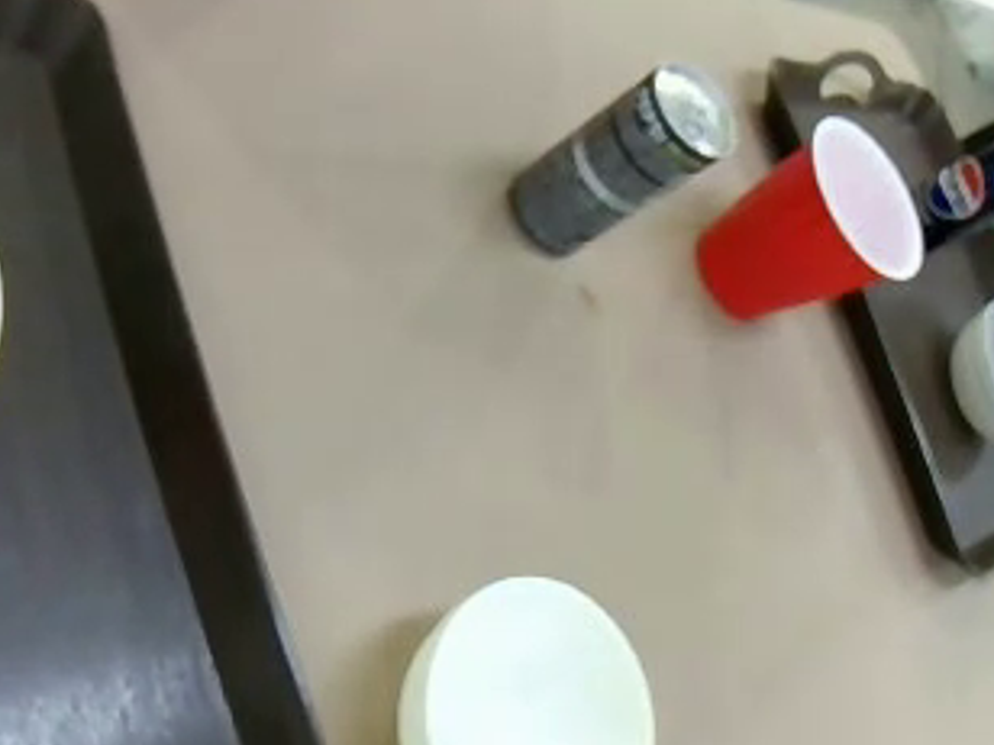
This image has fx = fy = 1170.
What distance separates the red cup at (827, 227) from the camera? In cm, please.
Close to 59.1 centimeters.
how far away is the red cup at (827, 227) from the bowl at (527, 704)
In cm, please.
My estimate is 30.7 centimeters.
What's the actual width across the red cup at (827, 227)? In cm, please.
Maybe 8.0 centimeters.
What distance is the bowl at (527, 704) from the camera at? In cm, please.
The depth is 43.6 centimeters.
